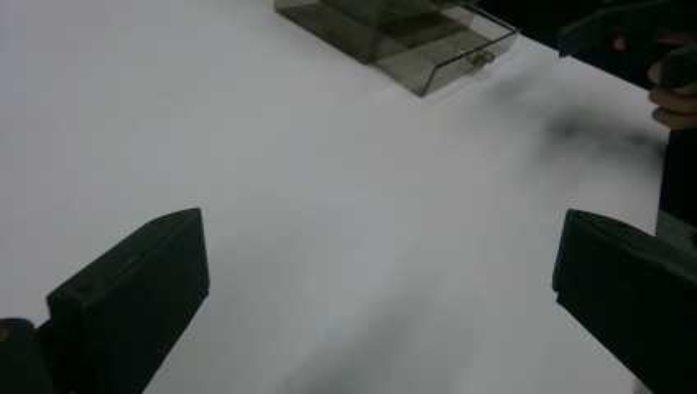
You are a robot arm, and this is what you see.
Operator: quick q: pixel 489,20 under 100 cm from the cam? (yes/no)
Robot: yes
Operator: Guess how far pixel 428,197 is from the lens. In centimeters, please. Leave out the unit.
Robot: 24.0
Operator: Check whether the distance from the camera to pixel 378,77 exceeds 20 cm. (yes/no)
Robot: yes
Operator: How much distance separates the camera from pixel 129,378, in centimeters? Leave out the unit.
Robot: 6.1
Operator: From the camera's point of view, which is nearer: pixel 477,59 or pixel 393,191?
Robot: pixel 393,191
